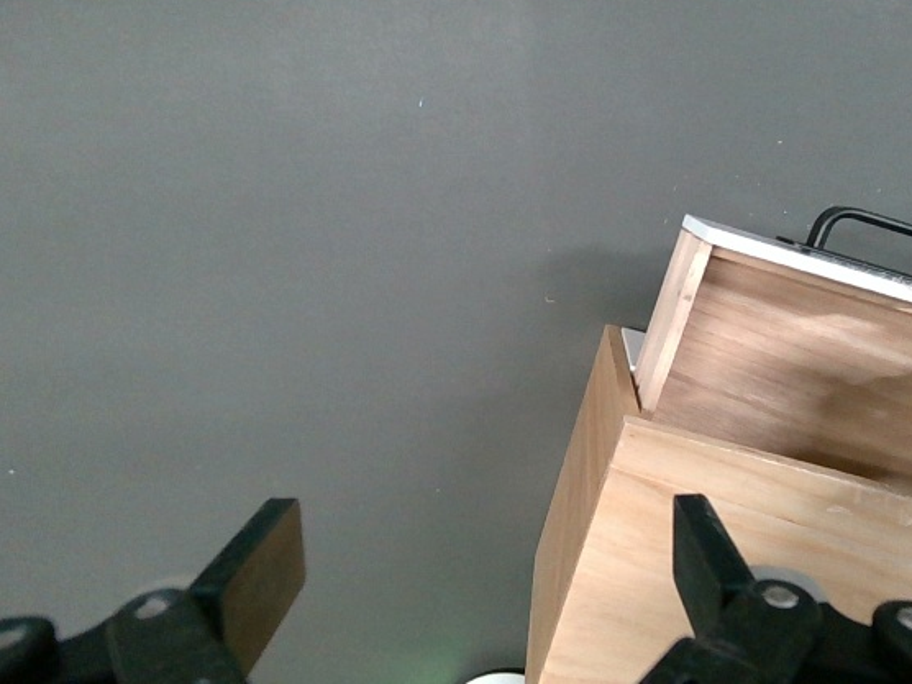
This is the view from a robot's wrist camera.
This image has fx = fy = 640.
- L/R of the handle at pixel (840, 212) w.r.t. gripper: right
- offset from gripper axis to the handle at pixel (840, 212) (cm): right by 20.5 and up by 9.5
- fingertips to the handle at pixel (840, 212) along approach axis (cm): 24.2
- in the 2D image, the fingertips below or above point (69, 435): below
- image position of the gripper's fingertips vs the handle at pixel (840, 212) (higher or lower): lower
